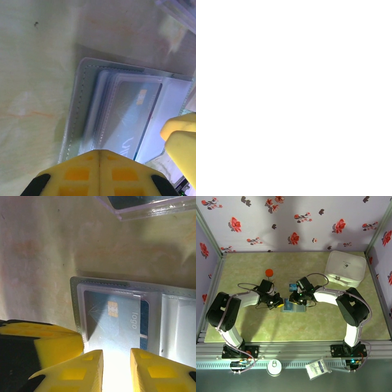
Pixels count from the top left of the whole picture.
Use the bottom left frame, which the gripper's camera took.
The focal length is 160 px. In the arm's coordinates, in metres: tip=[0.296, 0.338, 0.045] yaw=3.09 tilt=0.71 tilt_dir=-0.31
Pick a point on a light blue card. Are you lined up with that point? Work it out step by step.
Light blue card: pixel (112, 322)
Where the gripper would land if lowered straight down: (135, 341)
Error right in the picture ≈ -0.019 m
Error up in the picture ≈ 0.009 m
Picture right, in the arm's axes = (cos(yaw), sin(yaw)) = (cos(3.09), sin(3.09)) = (-0.999, 0.052)
Picture up, in the arm's axes = (-sin(yaw), cos(yaw)) = (-0.052, -0.999)
Move = error right × picture right + error up × picture up = -0.019 × (-0.999, 0.052) + 0.009 × (-0.052, -0.999) = (0.019, -0.010) m
Goal = tip + move = (0.296, 0.338) + (0.019, -0.010) = (0.315, 0.328) m
Length of the move = √(0.019² + (-0.010)²) = 0.021 m
Lined up (within 0.02 m)? 0.021 ≥ 0.02, so no
